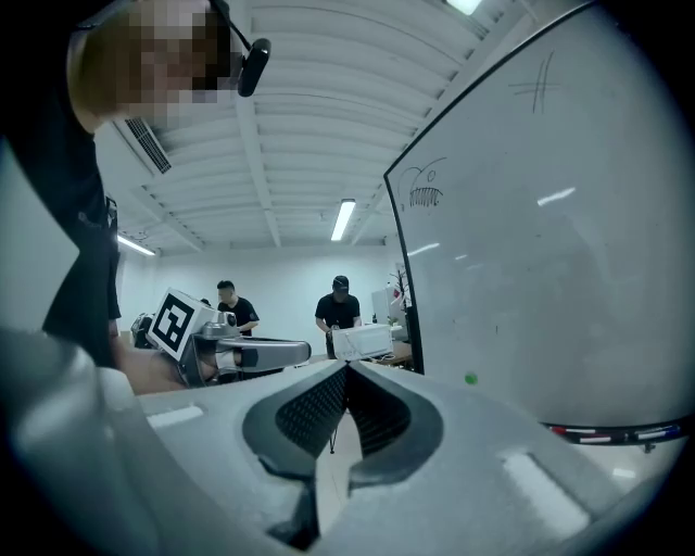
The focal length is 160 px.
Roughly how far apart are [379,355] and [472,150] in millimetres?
1365

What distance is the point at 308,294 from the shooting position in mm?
3406

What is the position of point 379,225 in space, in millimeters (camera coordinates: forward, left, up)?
(3437, -672, 1196)

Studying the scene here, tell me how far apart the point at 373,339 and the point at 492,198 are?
1.202 metres

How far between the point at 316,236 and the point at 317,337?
2222 millimetres

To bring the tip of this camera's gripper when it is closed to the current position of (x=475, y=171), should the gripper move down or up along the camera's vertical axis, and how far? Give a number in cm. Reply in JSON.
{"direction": "up", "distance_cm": 33.3}

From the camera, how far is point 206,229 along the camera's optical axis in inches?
102.07

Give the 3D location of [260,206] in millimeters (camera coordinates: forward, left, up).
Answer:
(2343, 1433, 1190)

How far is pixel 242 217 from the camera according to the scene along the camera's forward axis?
2.532 meters

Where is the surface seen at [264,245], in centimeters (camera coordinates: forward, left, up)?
(340.8, 188.8, 77.0)

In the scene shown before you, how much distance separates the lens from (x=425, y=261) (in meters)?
0.492

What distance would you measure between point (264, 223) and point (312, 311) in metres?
1.988

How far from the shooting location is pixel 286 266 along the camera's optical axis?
3.424m

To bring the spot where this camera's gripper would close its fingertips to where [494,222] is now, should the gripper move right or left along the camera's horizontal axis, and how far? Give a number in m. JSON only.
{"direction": "right", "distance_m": 0.344}

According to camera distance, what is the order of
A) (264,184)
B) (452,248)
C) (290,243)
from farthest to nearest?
(290,243)
(264,184)
(452,248)

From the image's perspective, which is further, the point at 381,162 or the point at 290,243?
the point at 290,243

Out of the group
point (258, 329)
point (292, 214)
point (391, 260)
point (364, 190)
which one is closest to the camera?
point (364, 190)

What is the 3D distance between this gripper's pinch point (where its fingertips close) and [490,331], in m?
0.404

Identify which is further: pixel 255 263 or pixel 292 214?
pixel 255 263

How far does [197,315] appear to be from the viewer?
5.90 inches

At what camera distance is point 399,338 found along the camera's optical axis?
2.631 meters

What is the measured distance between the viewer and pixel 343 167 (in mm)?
1873

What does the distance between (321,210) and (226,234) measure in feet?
6.909

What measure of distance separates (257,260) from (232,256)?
0.597 meters

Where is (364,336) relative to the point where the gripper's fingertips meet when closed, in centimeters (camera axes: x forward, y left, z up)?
(114.7, -13.1, -38.8)

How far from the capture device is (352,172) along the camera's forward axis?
76.97 inches
